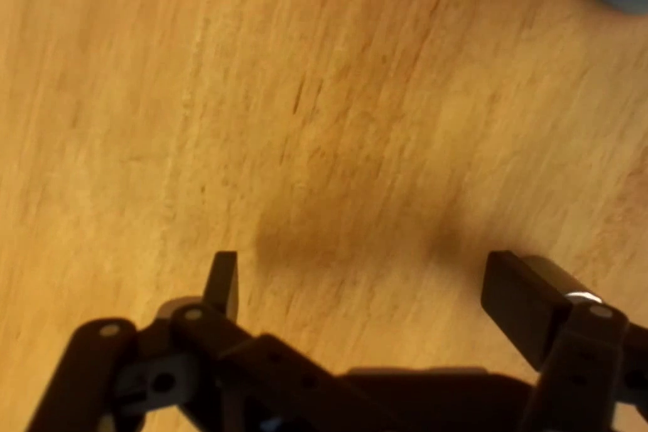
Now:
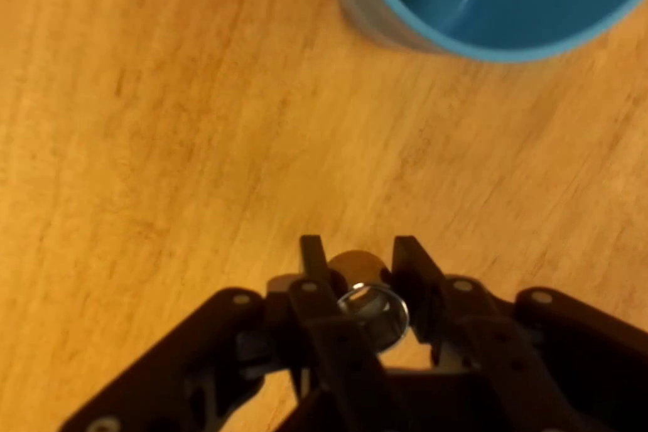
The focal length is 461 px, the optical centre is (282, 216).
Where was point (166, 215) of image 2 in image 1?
[351, 240]
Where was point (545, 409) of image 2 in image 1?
on the gripper
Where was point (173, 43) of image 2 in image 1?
[359, 42]
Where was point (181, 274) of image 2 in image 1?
[369, 303]
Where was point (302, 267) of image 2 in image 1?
on the gripper
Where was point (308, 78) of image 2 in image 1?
[524, 65]
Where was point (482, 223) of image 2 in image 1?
out of view
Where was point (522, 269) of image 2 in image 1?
out of view
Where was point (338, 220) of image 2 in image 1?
[557, 229]
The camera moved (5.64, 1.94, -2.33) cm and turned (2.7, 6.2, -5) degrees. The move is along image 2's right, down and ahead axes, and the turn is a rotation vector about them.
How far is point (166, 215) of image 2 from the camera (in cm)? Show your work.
In image 1: (351, 240)
Lens distortion: small
Without the rotation = (351, 240) rotated by (-2.7, -6.2, 5) degrees = (298, 265)
Parallax in x = 298 - 166 = 132 px
Pixels from centre = 298 - 282 = 16 px
Depth = (focal length · move right - pixels from centre · move ahead) / parallax = (461 · 5.64 - 16 · (-2.33)) / 132 = (2600.04 - (-37.28)) / 132 = 2637.32 / 132 = 20.0 cm
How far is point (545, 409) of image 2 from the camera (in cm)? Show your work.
In image 1: it moves with the camera, so can't triangulate
Depth ≈ 7.4 cm
